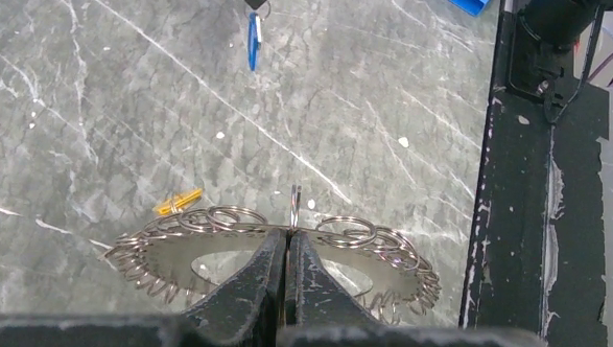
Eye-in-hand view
Operator: How far is point x=357, y=17 from where the picture was taken?
1: 246 millimeters
2: 880 millimeters
3: 1665 millimeters
4: 465 millimeters
Robot: 4: 465 millimeters
Operator: Estimate the real-world distance between point x=357, y=17 and point x=319, y=272.
1: 829 millimeters
2: 409 millimeters
Robot: 2: 409 millimeters
Operator: What is the direct line distance between point x=579, y=325 and point x=462, y=47?
1: 180 millimeters
2: 284 millimeters
3: 114 millimeters
4: 72 millimeters
Robot: 2: 284 millimeters
Operator: I want to know how far point x=81, y=207 is from the camera.
1: 329 millimeters
2: 662 millimeters
3: 164 millimeters
4: 1332 millimeters
Robot: 1: 329 millimeters
Operator: is the camera less than 220 millimeters away from point x=441, y=86
1: Yes
2: No
Robot: 2: No
Operator: Work out whether point x=579, y=325 or point x=588, y=98 is the more distant one.
1: point x=579, y=325
2: point x=588, y=98
Robot: 2: point x=588, y=98
Operator: Give me the direct distance from point x=81, y=207 to point x=588, y=98.
1: 743 millimeters
2: 485 millimeters
Robot: 2: 485 millimeters
